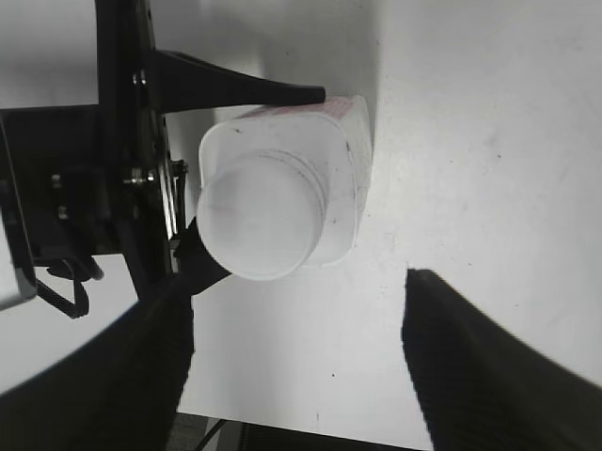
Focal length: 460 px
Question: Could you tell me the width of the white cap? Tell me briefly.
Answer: A gripper closing on the white cap needs an opening of about 3.9 cm.

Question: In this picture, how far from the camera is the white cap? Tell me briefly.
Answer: The camera sees the white cap at a depth of 13.2 cm.

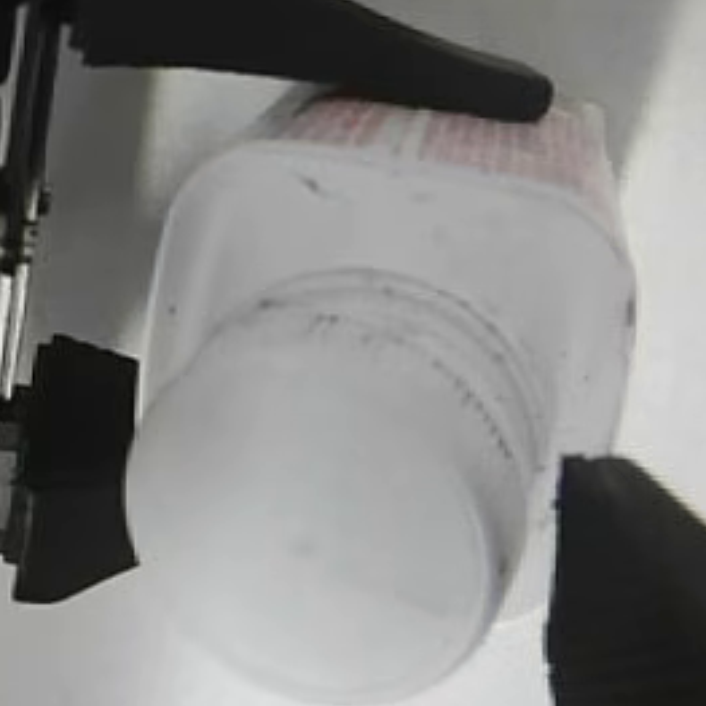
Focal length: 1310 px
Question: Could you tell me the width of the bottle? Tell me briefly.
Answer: A gripper closing on the bottle needs an opening of about 5.4 cm.

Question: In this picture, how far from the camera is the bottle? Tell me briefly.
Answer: The camera sees the bottle at a depth of 13.1 cm.

